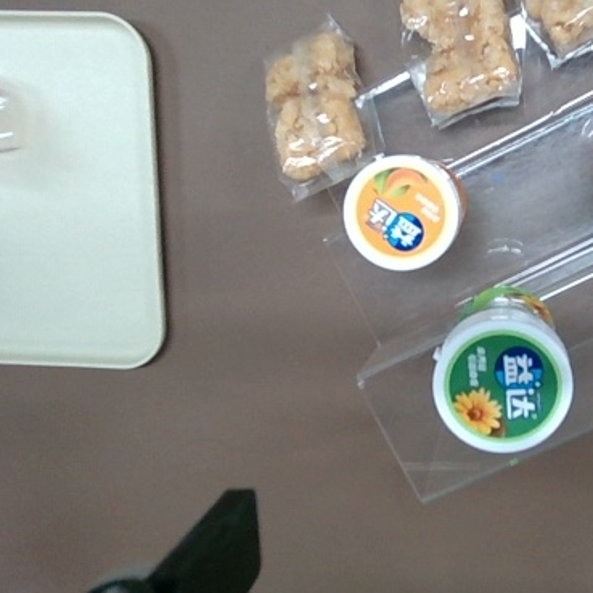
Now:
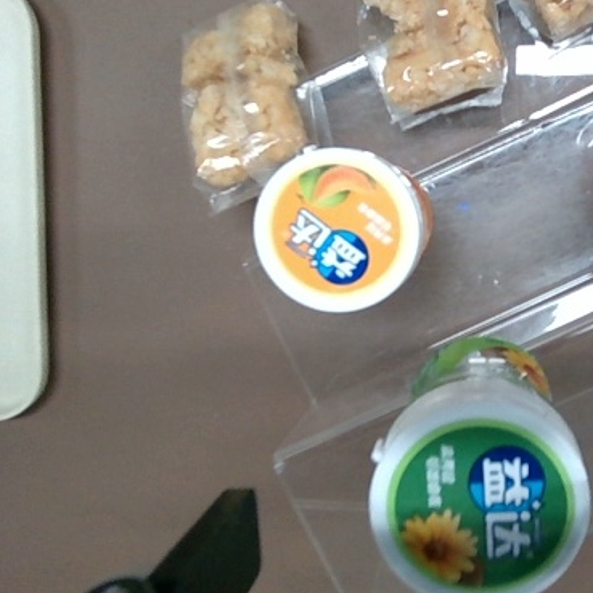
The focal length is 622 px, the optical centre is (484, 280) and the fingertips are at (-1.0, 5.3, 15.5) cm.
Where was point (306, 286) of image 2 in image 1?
[380, 253]
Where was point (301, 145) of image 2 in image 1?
[362, 146]
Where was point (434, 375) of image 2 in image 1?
[471, 311]
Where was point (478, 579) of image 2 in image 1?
[502, 432]
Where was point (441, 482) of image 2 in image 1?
[477, 370]
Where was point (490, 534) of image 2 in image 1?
[509, 403]
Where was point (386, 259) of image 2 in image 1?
[435, 232]
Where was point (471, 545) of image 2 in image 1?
[497, 410]
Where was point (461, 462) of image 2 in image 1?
[490, 357]
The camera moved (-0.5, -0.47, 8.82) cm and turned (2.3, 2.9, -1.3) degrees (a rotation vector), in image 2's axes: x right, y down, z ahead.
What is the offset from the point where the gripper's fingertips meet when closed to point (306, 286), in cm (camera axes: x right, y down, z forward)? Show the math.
In image 1: (380, 253)
Lens distortion: small
Corrected for the turn = (380, 253) rotated by (-2.3, -2.9, 1.3) degrees = (348, 275)
Shift in x = 348 - 306 = 42 px
Pixels from centre = 348 - 484 = -136 px
Depth = (focal length × move right - pixels from centre × move ahead) / shift = (622 × (-0.5) - (-136) × 8.82) / 42 = (-311 - (-1199.52)) / 42 = 888.52 / 42 = 21.2 cm
Right of the camera = (x - centre x) × depth / focal length = (306 - 484) × 21.2 / 622 = -6.1 cm
Down from the camera = (y - centre y) × depth / focal length = (286 - 280) × 21.2 / 622 = 0.2 cm
From the fingertips = (right, down, depth) - fingertips = (-6.1, 0.2, 21.2) - (-1.0, 5.3, 15.5) = (-5.1, -5.1, 5.7) cm
Is that point where the fingertips would close? no
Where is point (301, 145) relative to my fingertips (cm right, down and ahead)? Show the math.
In image 1: (362, 146)
Lens distortion: small
Corrected for the turn = (362, 146) rotated by (-2.3, -2.9, 1.3) degrees = (333, 167)
Shift in x = 333 - 301 = 32 px
Pixels from centre = 333 - 484 = -151 px
Depth = (focal length × move right - pixels from centre × move ahead) / shift = (622 × (-0.5) - (-151) × 8.82) / 32 = (-311 - (-1331.82)) / 32 = 1020.82 / 32 = 31.9 cm
Right of the camera = (x - centre x) × depth / focal length = (301 - 484) × 31.9 / 622 = -9.4 cm
Down from the camera = (y - centre y) × depth / focal length = (145 - 280) × 31.9 / 622 = -6.9 cm
From the fingertips = (right, down, depth) - fingertips = (-9.4, -6.9, 31.9) - (-1.0, 5.3, 15.5) = (-8.4, -12.2, 16.4) cm
Is that point where the fingertips would close? no
